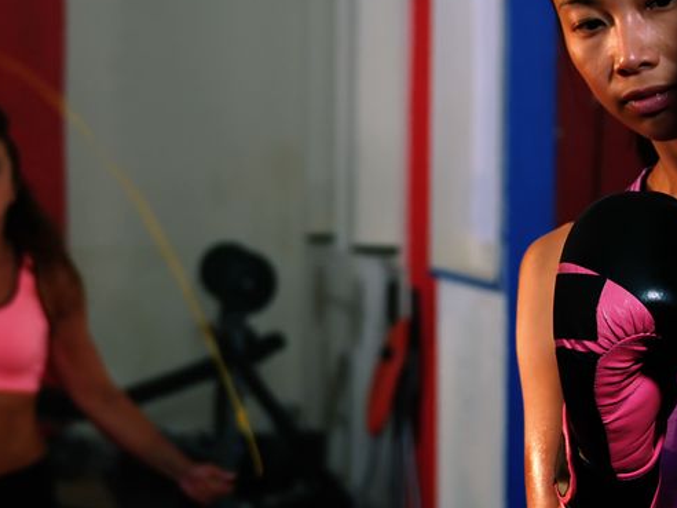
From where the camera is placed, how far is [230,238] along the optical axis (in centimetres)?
723

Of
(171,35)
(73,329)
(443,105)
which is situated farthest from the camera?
(171,35)

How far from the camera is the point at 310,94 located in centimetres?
728

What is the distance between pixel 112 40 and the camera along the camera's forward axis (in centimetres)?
716

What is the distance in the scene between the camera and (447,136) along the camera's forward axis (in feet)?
15.1

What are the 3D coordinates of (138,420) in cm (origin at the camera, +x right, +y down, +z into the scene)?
(-40, 34, 319)

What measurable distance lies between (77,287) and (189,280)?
4.01 metres

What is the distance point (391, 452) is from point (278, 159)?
2.19 metres

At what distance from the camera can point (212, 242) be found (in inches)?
285

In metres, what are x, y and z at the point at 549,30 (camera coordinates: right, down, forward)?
(0.46, -0.48, 3.49)

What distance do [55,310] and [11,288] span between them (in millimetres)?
99

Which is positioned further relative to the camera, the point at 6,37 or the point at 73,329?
the point at 6,37

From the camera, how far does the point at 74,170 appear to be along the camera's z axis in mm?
7136

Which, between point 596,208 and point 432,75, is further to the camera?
point 432,75

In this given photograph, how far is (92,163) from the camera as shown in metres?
7.14

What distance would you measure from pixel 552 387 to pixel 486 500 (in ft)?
9.96

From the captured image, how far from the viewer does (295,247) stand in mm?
7318

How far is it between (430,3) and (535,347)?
376 centimetres

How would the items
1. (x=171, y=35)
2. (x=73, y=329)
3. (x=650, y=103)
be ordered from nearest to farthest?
(x=650, y=103)
(x=73, y=329)
(x=171, y=35)

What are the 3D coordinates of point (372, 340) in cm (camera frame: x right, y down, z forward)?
(13, 32, 599)

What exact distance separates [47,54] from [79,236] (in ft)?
2.71

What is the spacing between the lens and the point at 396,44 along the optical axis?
6.05 metres

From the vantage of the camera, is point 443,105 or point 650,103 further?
point 443,105
